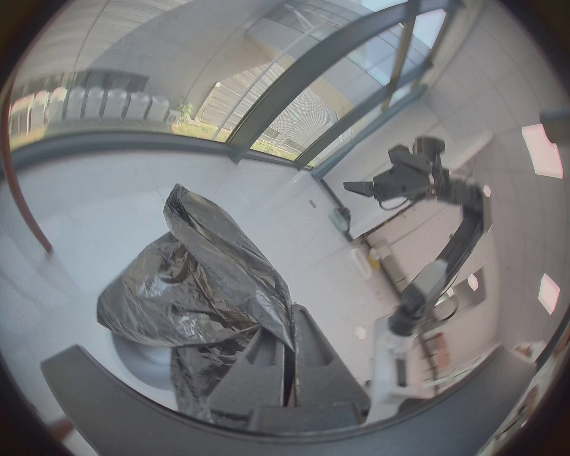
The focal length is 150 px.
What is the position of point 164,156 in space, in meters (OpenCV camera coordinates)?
(-0.645, -0.388, 0.650)

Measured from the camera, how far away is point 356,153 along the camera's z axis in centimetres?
260.2

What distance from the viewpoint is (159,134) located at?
23.99 inches

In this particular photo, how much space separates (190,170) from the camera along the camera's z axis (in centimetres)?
75.1

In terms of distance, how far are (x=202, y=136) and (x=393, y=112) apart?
2.963 metres

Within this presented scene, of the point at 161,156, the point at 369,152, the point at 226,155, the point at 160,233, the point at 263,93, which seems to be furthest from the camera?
the point at 369,152

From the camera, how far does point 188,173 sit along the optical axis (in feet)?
2.393

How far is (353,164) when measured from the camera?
268.9cm

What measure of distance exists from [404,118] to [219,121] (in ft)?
10.135

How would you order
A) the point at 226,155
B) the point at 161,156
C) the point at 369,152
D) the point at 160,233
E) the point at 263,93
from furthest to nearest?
the point at 369,152, the point at 226,155, the point at 263,93, the point at 161,156, the point at 160,233

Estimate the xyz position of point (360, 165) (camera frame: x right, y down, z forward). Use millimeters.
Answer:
(1433, -1191, 2617)

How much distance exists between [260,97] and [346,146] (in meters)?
2.171

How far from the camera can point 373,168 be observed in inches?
98.63

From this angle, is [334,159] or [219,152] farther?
[334,159]

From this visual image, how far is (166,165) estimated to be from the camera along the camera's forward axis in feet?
2.091

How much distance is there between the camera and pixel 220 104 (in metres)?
0.744

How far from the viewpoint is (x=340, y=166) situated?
2.831m

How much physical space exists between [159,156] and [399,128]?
3395mm

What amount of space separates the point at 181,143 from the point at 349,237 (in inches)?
91.03

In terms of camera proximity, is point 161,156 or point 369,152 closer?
point 161,156

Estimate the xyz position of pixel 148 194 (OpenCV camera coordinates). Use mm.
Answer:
(-564, -141, 504)

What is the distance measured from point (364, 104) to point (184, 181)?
7.949 feet

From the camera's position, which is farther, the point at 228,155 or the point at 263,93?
the point at 228,155
